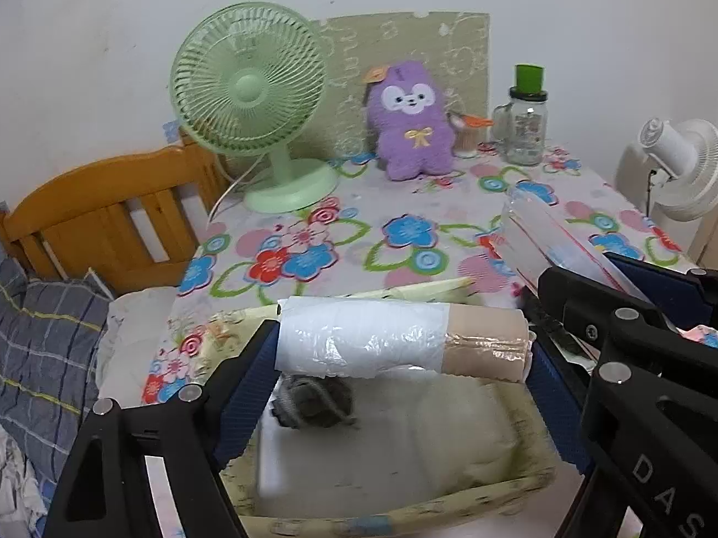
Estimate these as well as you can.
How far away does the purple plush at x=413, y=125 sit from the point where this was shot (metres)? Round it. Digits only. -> 0.54
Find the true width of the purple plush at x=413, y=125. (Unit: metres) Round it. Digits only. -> 0.13
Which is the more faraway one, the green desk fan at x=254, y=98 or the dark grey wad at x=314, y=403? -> green desk fan
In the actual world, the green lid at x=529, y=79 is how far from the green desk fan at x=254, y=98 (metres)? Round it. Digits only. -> 0.44
